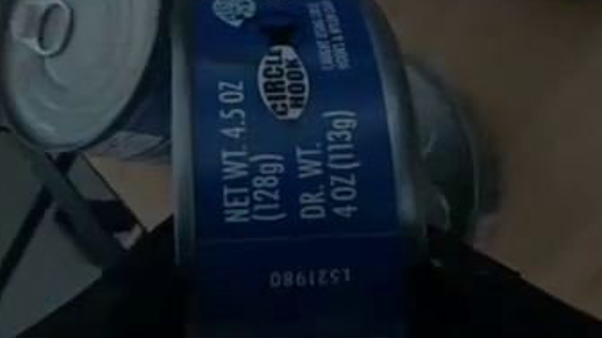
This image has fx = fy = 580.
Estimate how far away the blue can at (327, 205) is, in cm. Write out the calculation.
True size ≈ 3.4 cm
Endpoints: (177, 212), (422, 202)
Apparent size = √((422 - 177)² + (212 - 202)²) = 245 px
Distance = focal length × true size / apparent size = 580 × 3.4 / 245 = 8.0 cm
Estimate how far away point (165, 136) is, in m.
0.19
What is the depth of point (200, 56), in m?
0.09
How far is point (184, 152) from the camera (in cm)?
8.0
